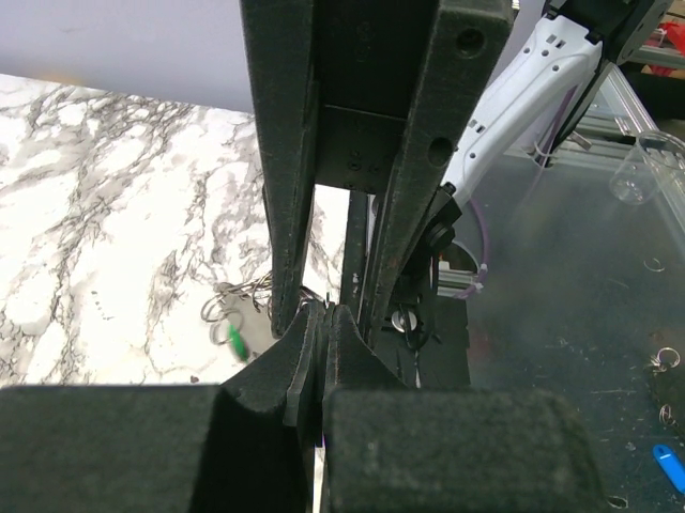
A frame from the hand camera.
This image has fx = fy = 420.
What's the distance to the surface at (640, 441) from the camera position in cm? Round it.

45

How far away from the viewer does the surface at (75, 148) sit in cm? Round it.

59

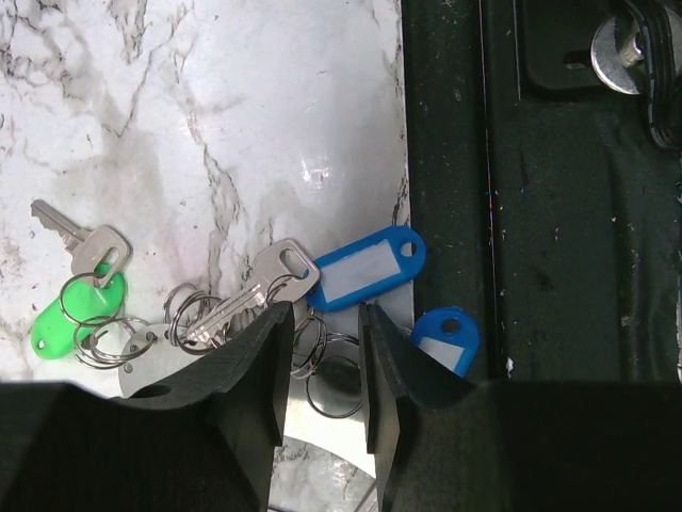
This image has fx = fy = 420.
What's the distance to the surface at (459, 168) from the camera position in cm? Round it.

16

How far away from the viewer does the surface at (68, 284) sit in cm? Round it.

17

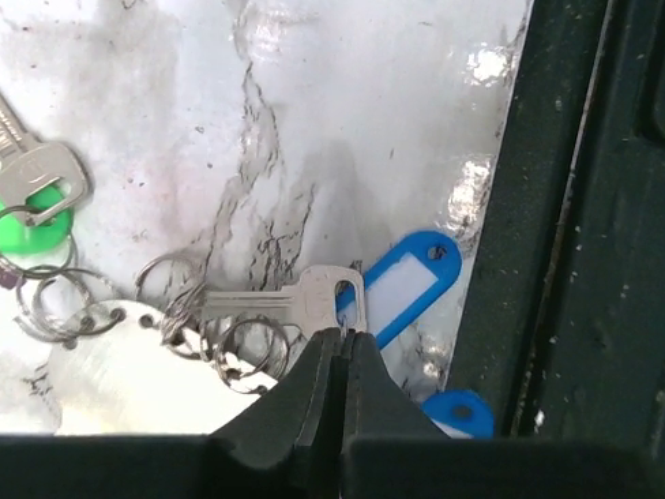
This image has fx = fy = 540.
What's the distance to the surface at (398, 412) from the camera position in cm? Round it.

9

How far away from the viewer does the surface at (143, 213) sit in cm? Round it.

17

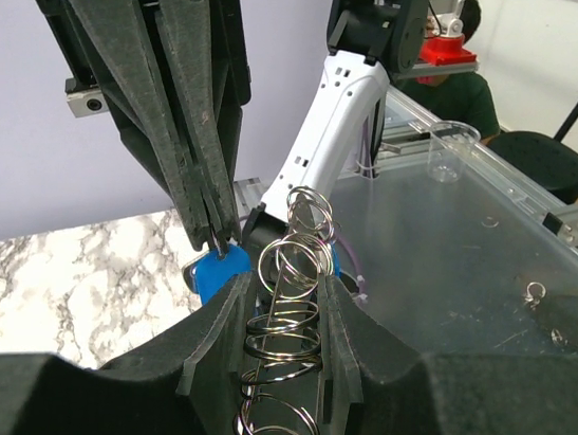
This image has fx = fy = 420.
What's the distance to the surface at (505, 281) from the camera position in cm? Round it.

58

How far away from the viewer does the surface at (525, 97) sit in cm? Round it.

243

